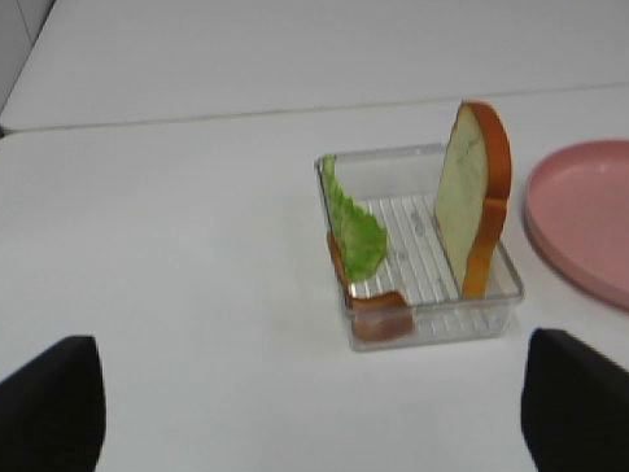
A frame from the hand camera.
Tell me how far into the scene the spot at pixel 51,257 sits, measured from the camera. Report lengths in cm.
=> roughly 56.4 centimeters
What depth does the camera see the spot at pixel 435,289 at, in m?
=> roughly 0.535 meters
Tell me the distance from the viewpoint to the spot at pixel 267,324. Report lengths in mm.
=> roughly 509 millimeters
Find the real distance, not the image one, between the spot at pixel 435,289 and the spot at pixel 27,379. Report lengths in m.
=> roughly 0.460 meters
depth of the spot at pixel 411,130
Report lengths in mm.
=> roughly 707 millimeters
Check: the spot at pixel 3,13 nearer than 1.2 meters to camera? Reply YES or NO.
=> YES
